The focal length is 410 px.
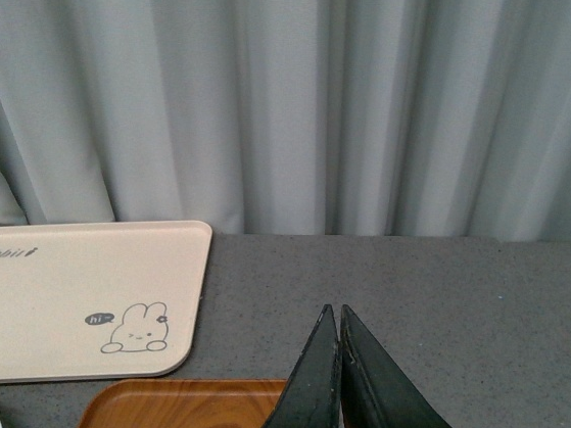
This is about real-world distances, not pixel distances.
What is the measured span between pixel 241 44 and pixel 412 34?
20.3cm

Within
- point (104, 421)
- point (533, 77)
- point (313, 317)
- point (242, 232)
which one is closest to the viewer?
point (104, 421)

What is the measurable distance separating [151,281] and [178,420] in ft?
0.67

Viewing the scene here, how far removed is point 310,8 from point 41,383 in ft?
1.57

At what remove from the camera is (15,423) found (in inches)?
14.18

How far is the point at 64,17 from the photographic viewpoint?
470 mm

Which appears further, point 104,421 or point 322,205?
point 322,205

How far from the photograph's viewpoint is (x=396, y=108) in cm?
51.8

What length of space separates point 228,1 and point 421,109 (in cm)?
27.9

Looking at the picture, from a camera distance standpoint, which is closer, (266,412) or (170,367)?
(266,412)

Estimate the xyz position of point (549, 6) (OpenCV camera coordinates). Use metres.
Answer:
(0.307, -0.241, 0.469)

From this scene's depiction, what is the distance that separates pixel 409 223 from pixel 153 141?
15.39 inches

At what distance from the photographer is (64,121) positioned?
0.52m

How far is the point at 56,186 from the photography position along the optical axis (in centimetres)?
56.9

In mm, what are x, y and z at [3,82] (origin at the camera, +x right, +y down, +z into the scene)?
(-328, -153, 478)

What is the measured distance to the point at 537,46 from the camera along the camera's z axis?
492 millimetres

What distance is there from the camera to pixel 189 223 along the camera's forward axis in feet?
2.02

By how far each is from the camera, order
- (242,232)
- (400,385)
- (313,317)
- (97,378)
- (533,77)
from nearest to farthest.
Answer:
(400,385), (97,378), (313,317), (533,77), (242,232)

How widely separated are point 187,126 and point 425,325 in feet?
1.25

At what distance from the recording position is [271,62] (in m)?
0.49

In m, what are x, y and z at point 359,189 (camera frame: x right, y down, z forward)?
(0.107, -0.035, 0.590)

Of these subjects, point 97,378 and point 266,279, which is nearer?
point 97,378

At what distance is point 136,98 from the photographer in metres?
0.51
